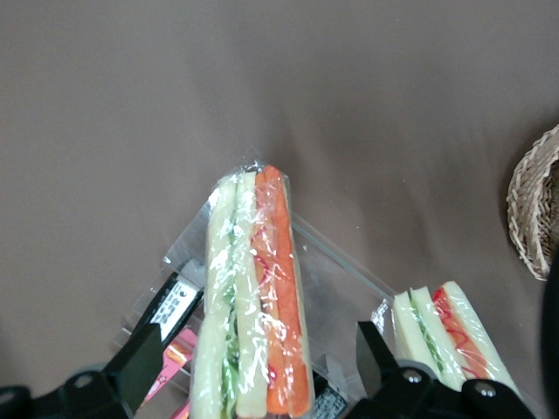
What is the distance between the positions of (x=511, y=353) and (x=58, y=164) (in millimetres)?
585

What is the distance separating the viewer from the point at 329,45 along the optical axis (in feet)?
1.19

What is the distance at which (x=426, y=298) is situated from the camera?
24.0 centimetres

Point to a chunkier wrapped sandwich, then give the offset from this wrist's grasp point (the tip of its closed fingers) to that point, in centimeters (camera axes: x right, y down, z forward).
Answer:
(454,324), offset (12.5, 2.4, 7.0)

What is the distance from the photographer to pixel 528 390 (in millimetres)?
423

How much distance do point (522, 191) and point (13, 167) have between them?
558 millimetres

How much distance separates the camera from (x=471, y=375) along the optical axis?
0.20 m

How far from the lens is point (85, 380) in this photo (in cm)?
9.6

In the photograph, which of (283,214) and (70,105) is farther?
(70,105)

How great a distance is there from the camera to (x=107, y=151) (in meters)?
0.37

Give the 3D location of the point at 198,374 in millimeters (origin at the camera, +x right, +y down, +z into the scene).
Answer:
(-37, 72, 146)

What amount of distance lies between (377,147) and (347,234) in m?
0.10

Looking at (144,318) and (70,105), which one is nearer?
(144,318)

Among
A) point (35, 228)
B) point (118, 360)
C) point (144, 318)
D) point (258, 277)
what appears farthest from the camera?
point (35, 228)

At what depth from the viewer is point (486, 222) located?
0.39 meters

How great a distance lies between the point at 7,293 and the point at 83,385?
1.336 feet

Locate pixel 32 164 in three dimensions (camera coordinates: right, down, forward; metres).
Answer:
(-0.282, -0.051, 0.375)

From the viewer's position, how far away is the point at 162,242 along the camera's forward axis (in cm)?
38.9
